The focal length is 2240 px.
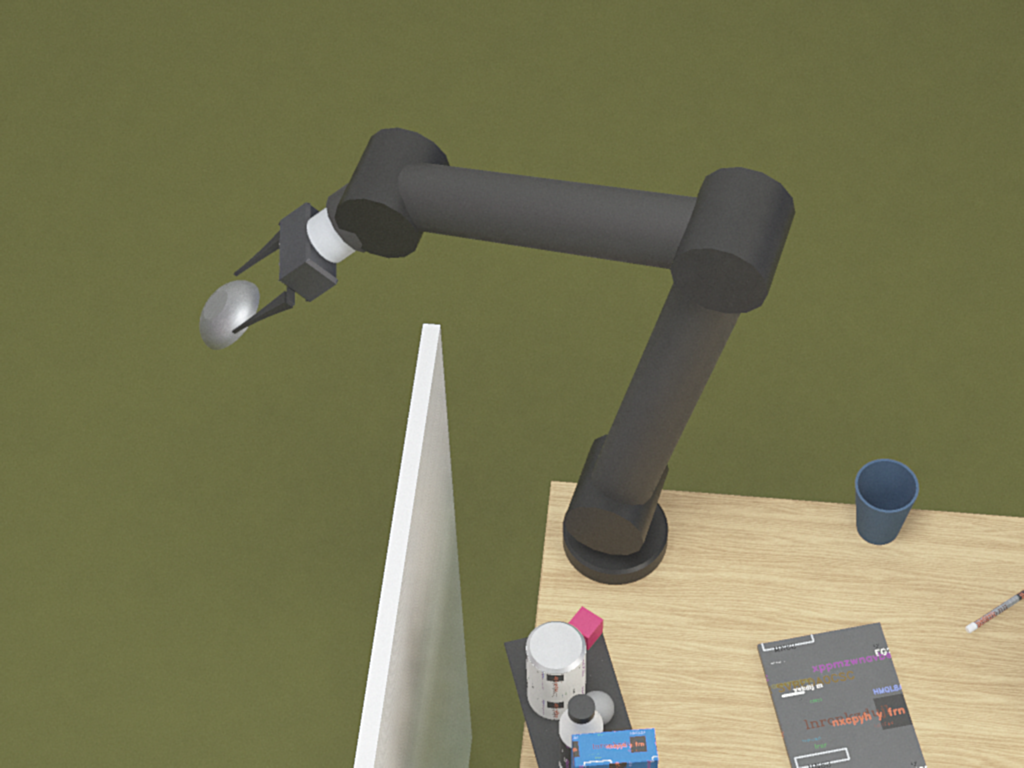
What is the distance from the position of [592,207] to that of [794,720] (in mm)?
733

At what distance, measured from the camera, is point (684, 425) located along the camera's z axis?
2.593 meters

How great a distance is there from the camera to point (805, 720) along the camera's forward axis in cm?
271.8

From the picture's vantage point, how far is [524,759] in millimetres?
2707

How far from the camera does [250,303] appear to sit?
270.1 centimetres

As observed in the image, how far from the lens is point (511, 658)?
2603 millimetres

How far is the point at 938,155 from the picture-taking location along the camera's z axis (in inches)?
169.22

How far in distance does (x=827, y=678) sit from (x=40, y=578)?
1.589 meters

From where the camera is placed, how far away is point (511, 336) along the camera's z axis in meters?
4.074

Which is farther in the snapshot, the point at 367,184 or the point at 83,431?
the point at 83,431

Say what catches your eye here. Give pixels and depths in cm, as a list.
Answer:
- can (554, 667): 245.9 cm
- cup (883, 499): 287.8 cm

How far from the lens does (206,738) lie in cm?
362.8

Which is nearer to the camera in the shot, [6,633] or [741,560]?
[741,560]

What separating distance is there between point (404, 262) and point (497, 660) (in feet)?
2.794

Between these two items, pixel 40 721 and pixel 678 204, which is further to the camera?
pixel 40 721

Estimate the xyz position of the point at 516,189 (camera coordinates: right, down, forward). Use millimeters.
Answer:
(5, -213, 2447)

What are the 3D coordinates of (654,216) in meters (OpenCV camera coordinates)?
(0.148, -0.174, 2.327)

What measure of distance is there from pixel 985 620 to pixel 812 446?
1.149 metres
